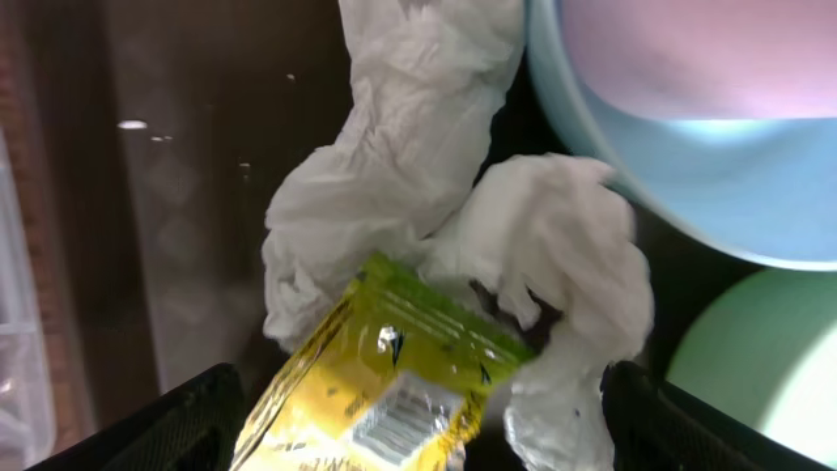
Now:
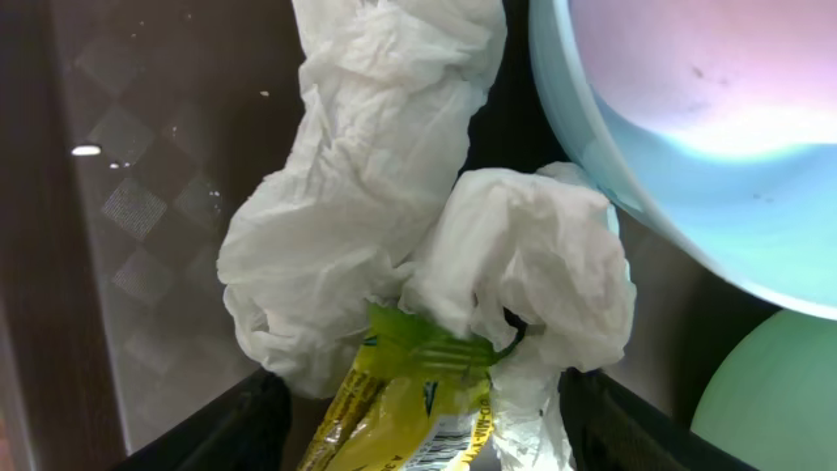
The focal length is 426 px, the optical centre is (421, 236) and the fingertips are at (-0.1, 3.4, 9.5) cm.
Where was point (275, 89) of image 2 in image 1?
[299, 73]
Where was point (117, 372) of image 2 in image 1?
[155, 318]
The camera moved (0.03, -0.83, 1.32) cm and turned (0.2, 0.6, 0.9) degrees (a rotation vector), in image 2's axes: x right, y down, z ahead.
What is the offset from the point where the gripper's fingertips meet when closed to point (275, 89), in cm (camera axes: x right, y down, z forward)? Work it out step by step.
Same point in image 1: (299, 73)
Lens distortion: small
Corrected for the turn = (299, 73) rotated by (-0.2, -0.6, -0.9) degrees = (292, 76)
Parallax in x = 292 - 275 = 17 px
Pixels from centre = 292 - 421 = -129 px
Depth = (focal length * move right - pixels from centre * move ahead) / parallax = (426 * 0.03 - (-129) * 1.32) / 17 = (12.78 - (-170.28)) / 17 = 183.06 / 17 = 10.8 cm
Right of the camera = (x - centre x) * depth / focal length = (275 - 421) * 10.8 / 426 = -3.7 cm
Down from the camera = (y - centre y) * depth / focal length = (89 - 236) * 10.8 / 426 = -3.7 cm
From the fingertips = (right, down, depth) - fingertips = (-3.7, -3.7, 10.8) - (-0.1, 3.4, 9.5) = (-3.6, -7.1, 1.3) cm
Would closing now pinch that exact spot? no
